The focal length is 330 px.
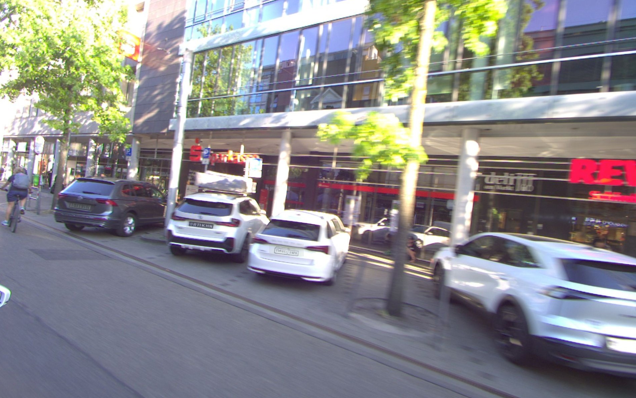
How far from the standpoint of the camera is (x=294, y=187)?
56.5ft

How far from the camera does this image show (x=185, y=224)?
7544 millimetres

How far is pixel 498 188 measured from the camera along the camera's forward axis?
11.1 meters

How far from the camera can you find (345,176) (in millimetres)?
17183

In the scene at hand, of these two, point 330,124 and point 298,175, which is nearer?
point 330,124

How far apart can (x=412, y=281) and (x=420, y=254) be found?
14.1 feet

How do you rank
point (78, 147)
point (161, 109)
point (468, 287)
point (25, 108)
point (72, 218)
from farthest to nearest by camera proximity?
1. point (25, 108)
2. point (78, 147)
3. point (161, 109)
4. point (72, 218)
5. point (468, 287)

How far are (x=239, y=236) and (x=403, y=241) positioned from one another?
157 inches

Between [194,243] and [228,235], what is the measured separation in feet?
2.55

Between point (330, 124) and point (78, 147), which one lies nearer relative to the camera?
point (330, 124)

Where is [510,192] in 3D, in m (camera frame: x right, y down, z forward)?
(6.37, -0.21, 10.88)

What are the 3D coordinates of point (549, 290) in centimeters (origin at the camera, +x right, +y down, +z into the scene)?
(272, 104, 385)

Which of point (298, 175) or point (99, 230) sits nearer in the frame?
point (99, 230)

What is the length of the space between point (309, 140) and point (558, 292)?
9996 millimetres

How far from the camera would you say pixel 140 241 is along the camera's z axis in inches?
377

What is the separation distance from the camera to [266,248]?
637 centimetres

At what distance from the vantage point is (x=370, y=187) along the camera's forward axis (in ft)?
44.3

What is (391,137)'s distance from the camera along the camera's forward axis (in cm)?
465

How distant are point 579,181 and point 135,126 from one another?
61.3 feet

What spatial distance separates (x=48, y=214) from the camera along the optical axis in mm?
12995

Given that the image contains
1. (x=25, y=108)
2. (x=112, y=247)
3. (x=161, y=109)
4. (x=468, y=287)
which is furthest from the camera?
(x=25, y=108)

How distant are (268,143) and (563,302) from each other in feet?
41.0

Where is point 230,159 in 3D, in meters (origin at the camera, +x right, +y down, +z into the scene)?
(-3.67, -1.60, 13.82)
